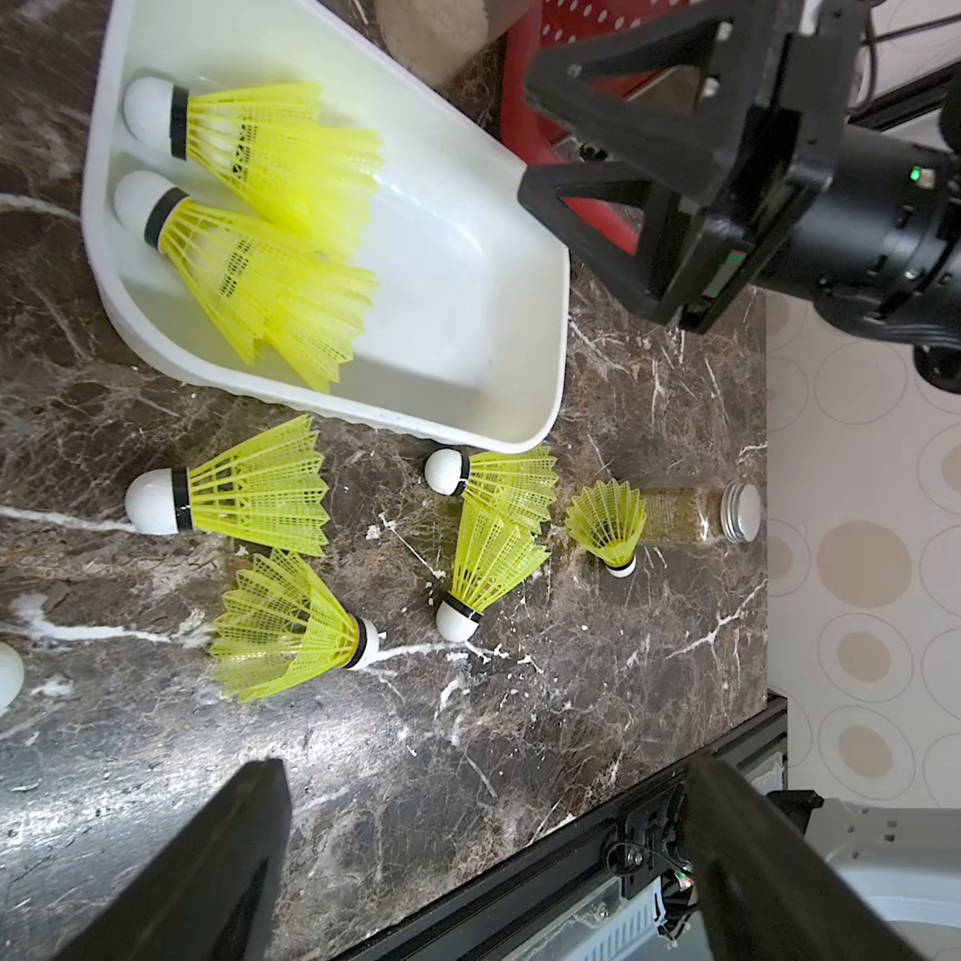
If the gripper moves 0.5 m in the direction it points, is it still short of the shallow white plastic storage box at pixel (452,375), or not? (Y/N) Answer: N
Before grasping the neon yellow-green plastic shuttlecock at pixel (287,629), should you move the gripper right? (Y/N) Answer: N
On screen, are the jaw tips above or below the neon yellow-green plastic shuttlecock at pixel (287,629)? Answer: Below
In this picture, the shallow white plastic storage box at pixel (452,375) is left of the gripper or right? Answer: Left
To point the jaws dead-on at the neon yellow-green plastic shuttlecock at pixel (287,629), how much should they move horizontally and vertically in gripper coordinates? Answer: Left 0.103 m; down 0.104 m
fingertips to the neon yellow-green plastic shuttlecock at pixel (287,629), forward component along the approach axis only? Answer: 0.155 m
